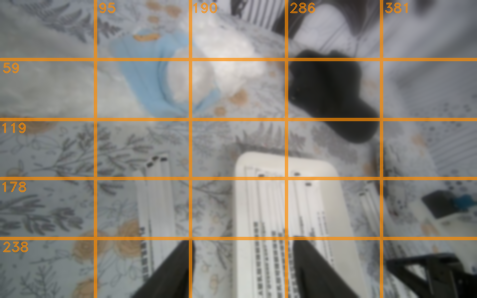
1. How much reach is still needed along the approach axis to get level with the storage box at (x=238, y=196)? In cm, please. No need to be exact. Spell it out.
thirteen centimetres
